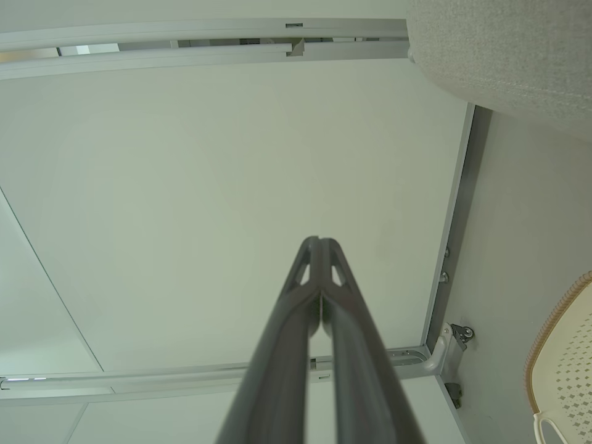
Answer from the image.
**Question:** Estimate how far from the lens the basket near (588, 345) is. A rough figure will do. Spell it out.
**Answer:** Forty-one centimetres

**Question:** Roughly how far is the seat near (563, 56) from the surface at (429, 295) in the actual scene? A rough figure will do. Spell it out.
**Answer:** Ninety-two centimetres

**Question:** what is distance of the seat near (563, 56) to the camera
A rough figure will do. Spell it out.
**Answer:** Seventeen centimetres

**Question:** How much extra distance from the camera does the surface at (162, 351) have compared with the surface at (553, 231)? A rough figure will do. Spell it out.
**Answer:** Fifty centimetres

